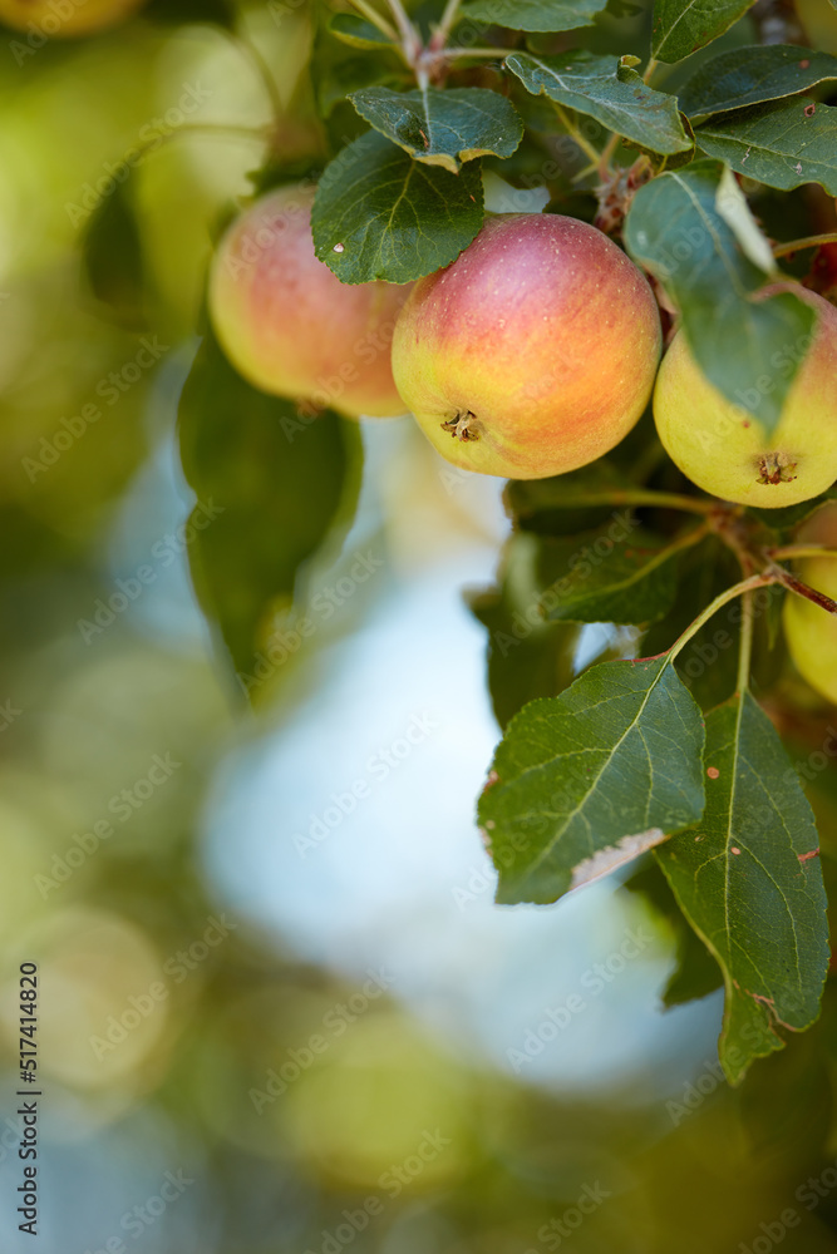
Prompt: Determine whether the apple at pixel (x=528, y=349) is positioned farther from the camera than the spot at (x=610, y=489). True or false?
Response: False.

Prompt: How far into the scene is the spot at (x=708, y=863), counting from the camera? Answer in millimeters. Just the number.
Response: 332

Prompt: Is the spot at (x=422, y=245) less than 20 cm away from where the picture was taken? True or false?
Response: False.

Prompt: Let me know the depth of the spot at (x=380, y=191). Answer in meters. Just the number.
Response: 0.327

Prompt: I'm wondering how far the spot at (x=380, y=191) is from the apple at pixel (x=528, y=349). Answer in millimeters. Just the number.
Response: 55

